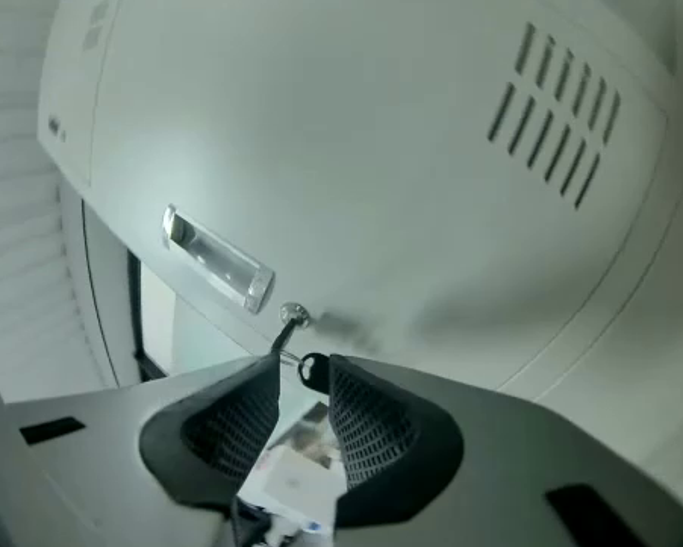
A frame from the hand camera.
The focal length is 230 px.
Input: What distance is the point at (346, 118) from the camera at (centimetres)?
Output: 9.8
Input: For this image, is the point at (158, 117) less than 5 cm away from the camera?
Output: No.
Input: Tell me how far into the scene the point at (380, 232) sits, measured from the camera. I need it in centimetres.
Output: 11.7
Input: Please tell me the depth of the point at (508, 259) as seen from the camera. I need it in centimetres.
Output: 10.6
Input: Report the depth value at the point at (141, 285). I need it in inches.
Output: 60.6
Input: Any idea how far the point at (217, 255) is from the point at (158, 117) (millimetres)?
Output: 123
